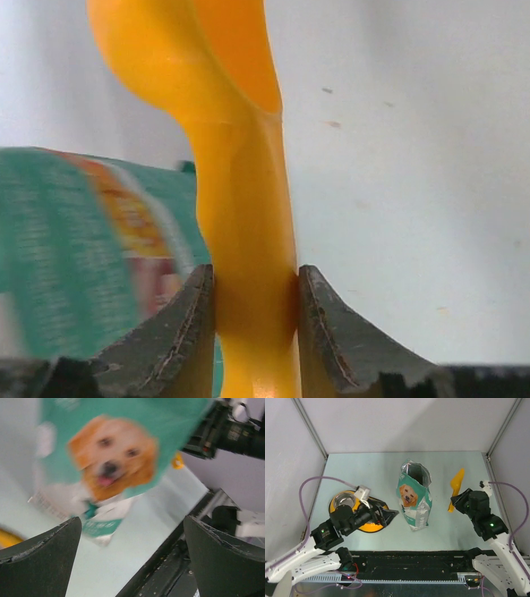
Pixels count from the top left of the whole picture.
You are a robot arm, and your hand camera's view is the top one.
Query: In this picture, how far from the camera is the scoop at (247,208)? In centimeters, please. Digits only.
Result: 12.7
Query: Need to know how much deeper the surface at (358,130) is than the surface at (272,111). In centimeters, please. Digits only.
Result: 23.2
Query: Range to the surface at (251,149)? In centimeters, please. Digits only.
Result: 12.5
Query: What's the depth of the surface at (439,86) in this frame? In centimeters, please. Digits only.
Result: 33.0
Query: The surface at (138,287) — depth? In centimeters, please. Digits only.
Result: 23.8
